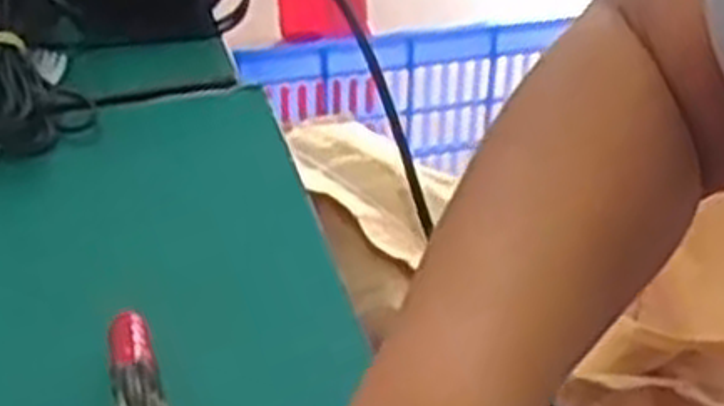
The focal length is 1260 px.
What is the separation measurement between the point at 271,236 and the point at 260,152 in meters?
0.042

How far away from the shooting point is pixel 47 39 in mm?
616

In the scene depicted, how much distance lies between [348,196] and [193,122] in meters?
0.138

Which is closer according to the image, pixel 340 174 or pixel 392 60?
pixel 340 174

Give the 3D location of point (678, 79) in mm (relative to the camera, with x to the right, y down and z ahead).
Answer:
(101, -39, 405)

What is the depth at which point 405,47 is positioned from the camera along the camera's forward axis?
4.347 feet

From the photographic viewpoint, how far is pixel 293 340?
62.9 centimetres

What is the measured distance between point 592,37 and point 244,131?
22.5 centimetres

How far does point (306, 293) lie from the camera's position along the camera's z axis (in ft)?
2.067

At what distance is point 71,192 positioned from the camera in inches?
22.24

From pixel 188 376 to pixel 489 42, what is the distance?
0.829 metres

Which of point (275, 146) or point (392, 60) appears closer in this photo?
point (275, 146)

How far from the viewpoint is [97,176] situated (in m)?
0.572

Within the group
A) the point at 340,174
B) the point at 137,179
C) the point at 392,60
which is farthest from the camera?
the point at 392,60

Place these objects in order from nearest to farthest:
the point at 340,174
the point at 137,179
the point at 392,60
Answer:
the point at 137,179 → the point at 340,174 → the point at 392,60

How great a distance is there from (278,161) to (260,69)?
2.275 ft

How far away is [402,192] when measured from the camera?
721 mm

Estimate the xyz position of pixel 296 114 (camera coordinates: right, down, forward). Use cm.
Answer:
(-7.0, -9.4, 135.9)

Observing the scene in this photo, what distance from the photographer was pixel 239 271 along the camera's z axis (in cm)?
60.7

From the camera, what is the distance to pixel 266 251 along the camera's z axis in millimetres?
614

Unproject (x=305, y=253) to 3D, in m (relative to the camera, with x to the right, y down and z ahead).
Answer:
(-0.028, 0.025, 0.627)

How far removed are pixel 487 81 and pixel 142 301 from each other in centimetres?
85.8
